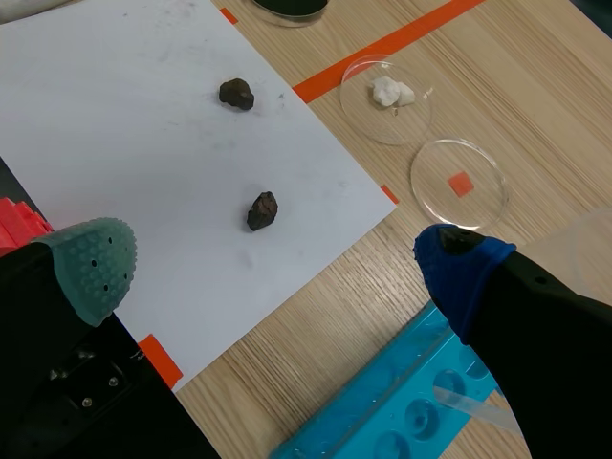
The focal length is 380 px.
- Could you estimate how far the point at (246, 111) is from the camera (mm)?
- Approximately 304 millimeters.
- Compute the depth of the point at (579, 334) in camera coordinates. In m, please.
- Approximately 0.065 meters.
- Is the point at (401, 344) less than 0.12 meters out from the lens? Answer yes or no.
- No.
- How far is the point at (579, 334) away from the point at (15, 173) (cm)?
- Approximately 31.6 centimeters.
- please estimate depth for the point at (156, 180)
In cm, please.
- Approximately 27.0 centimeters.
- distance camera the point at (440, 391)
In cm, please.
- Approximately 24.6 centimeters.
